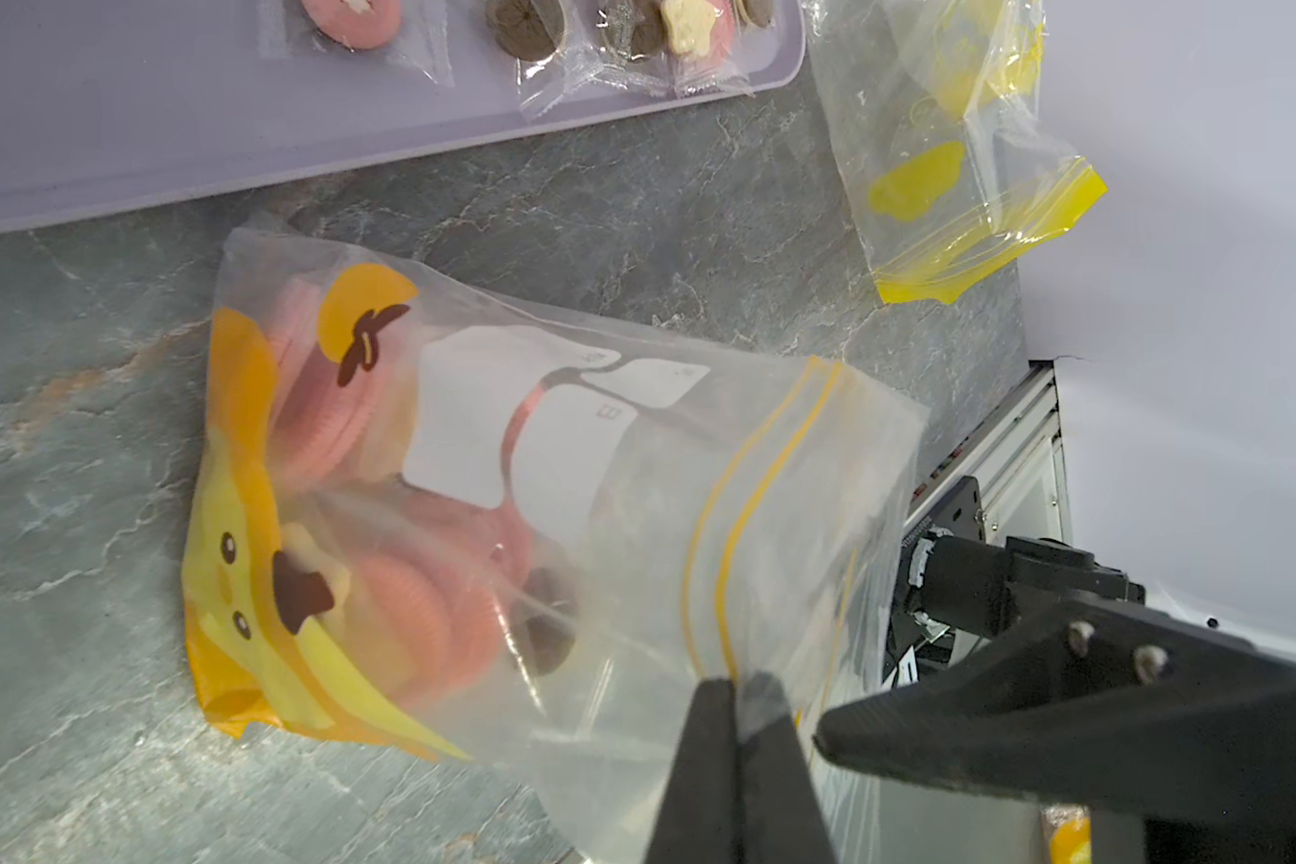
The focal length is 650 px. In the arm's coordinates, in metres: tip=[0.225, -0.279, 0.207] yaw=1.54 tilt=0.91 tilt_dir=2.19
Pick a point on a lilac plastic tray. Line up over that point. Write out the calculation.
Lilac plastic tray: at (28, 80)
Spot straight below the gripper: (338, 518)
Offset right in the image ~ -0.077 m
Offset up in the image ~ 0.121 m
Image right, in the arm's axes = (cos(yaw), sin(yaw)) = (cos(1.54), sin(1.54)) = (0.031, 1.000)
Image up, in the arm's axes = (-sin(yaw), cos(yaw)) = (-1.000, 0.031)
Move = offset right * image right + offset up * image up = -0.077 * (0.031, 1.000) + 0.121 * (-1.000, 0.031) = (-0.123, -0.073) m
New position = tip + move = (0.225, -0.279) + (-0.123, -0.073) = (0.102, -0.352) m
Length of the move = sqrt((-0.123)**2 + (-0.073)**2) = 0.143 m
Lined up already (within 0.02 m)? 0.143 >= 0.02, so no
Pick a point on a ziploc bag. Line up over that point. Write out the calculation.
Ziploc bag: at (960, 183)
Spot straight below the gripper: (338, 518)
Offset right in the image ~ 0.305 m
Offset up in the image ~ 0.151 m
Image right, in the arm's axes = (cos(yaw), sin(yaw)) = (cos(1.54), sin(1.54)) = (0.031, 1.000)
Image up, in the arm's axes = (-sin(yaw), cos(yaw)) = (-1.000, 0.031)
Move = offset right * image right + offset up * image up = 0.305 * (0.031, 1.000) + 0.151 * (-1.000, 0.031) = (-0.142, 0.310) m
New position = tip + move = (0.225, -0.279) + (-0.142, 0.310) = (0.083, 0.031) m
Length of the move = sqrt((-0.142)**2 + 0.310**2) = 0.341 m
Lined up already (within 0.02 m)? 0.341 >= 0.02, so no
